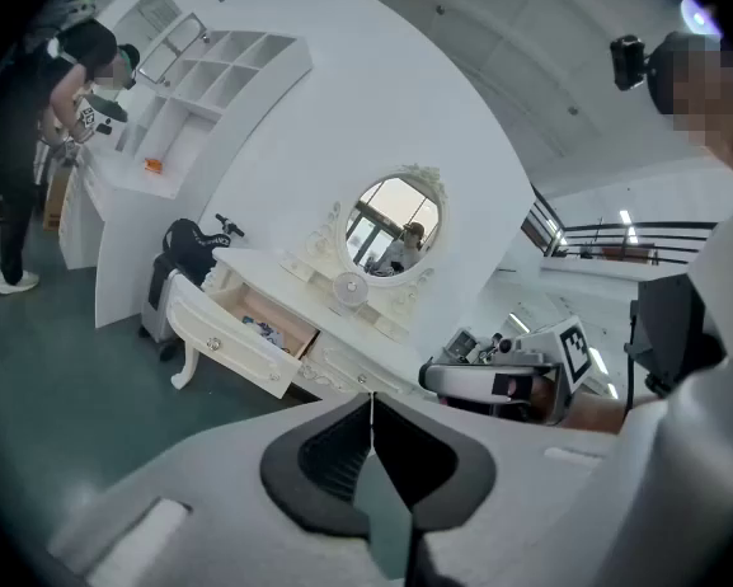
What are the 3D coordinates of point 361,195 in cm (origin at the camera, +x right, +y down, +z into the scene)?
(-2.9, -51.4, 94.0)

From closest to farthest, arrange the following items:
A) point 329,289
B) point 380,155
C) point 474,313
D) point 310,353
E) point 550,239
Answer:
point 310,353 < point 329,289 < point 380,155 < point 550,239 < point 474,313

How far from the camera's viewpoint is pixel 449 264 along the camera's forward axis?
1011 millimetres

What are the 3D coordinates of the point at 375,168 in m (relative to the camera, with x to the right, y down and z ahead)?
(0.042, -0.661, 0.912)

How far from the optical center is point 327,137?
0.906 metres

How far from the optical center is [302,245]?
3.219ft

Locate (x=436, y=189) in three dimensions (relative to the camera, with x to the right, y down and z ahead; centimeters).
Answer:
(36.6, -55.6, 91.6)

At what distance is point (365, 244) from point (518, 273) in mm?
3230

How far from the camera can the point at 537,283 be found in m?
2.622

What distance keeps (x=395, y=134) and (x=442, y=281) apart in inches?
34.29

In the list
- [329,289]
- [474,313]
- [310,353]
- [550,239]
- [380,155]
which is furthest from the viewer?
[474,313]

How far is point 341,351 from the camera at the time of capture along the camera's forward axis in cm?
64.6

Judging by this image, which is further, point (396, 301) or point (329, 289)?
point (396, 301)

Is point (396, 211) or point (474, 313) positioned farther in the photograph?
point (474, 313)

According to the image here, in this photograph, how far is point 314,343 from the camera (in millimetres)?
666

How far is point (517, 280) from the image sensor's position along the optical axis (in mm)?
2992

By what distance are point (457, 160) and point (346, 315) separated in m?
1.046

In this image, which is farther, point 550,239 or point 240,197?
point 550,239

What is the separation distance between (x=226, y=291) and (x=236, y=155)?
1.012m

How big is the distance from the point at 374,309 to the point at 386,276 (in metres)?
0.209

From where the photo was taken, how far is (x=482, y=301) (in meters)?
3.842

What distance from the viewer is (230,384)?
943 millimetres

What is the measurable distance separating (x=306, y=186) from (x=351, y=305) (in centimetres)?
70.7
